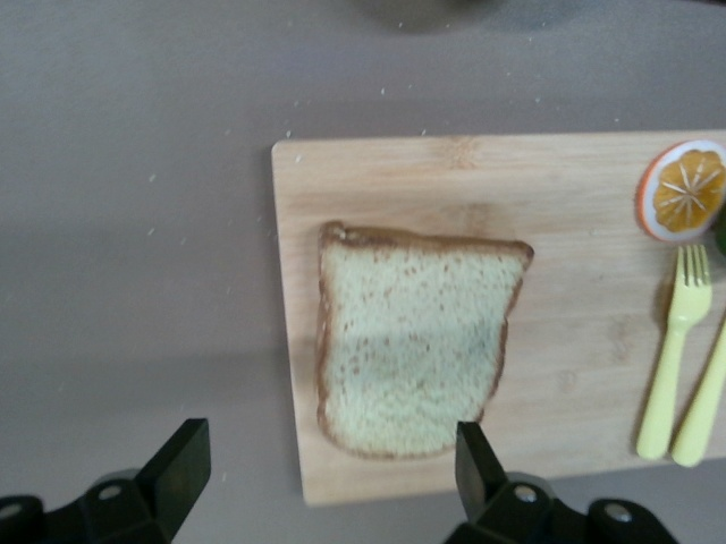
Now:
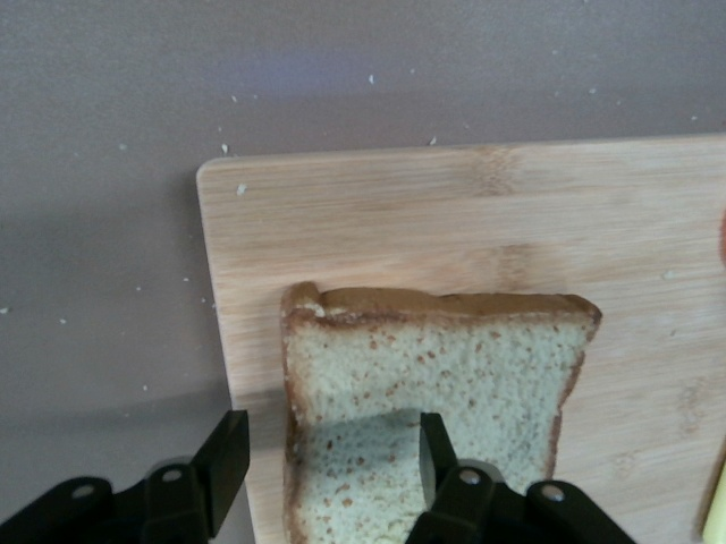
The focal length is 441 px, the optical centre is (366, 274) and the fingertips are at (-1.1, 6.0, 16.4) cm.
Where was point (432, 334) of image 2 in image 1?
[414, 256]
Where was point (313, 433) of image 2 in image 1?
[335, 317]
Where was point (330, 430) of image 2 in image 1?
[346, 317]
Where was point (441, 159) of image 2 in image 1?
[425, 143]
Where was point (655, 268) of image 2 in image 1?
[583, 226]
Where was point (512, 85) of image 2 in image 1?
[478, 96]
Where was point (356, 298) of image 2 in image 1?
[366, 230]
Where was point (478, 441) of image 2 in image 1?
[446, 337]
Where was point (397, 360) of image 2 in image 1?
[391, 272]
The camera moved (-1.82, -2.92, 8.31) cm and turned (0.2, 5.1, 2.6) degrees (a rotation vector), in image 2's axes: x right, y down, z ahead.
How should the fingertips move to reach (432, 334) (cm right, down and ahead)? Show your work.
Match in image 1: (414, 256)
Lens distortion: small
With the camera's turn undone = (414, 256) rotated by (-0.2, -5.1, -2.6) degrees = (374, 256)
Parallax in y = 256 - 334 = -78 px
Pixels from centre = 256 - 274 = -18 px
Depth = (focal length * move down - pixels from centre * move ahead) / parallax = (441 * (-2.92) - (-18) * 8.31) / (-78) = (-1287.72 - (-149.58)) / (-78) = -1138.14 / (-78) = 14.6 cm
Right of the camera = (x - centre x) * depth / focal length = (432 - 366) * 14.6 / 441 = 2.2 cm
Down from the camera = (y - centre y) * depth / focal length = (334 - 274) * 14.6 / 441 = 2.0 cm
Offset = (right, down, depth) - fingertips = (2.2, 2.0, 14.6) - (-1.1, 6.0, 16.4) = (3.3, -4.0, -1.8) cm
Between the fingers? no
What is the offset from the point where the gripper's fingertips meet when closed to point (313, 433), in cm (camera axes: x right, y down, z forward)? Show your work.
Match in image 1: (335, 317)
Lens distortion: small
With the camera's turn undone = (335, 317) rotated by (-0.2, -5.1, -2.6) degrees = (297, 321)
Parallax in y = 321 - 433 = -112 px
Pixels from centre = 321 - 274 = 47 px
Depth = (focal length * move down - pixels from centre * move ahead) / parallax = (441 * (-2.92) - 47 * 8.31) / (-112) = (-1287.72 - 390.57) / (-112) = -1678.29 / (-112) = 15.0 cm
Right of the camera = (x - centre x) * depth / focal length = (313 - 366) * 15.0 / 441 = -1.8 cm
Down from the camera = (y - centre y) * depth / focal length = (433 - 274) * 15.0 / 441 = 5.4 cm
Offset = (right, down, depth) - fingertips = (-1.8, 5.4, 15.0) - (-1.1, 6.0, 16.4) = (-0.7, -0.6, -1.4) cm
Between the fingers? yes
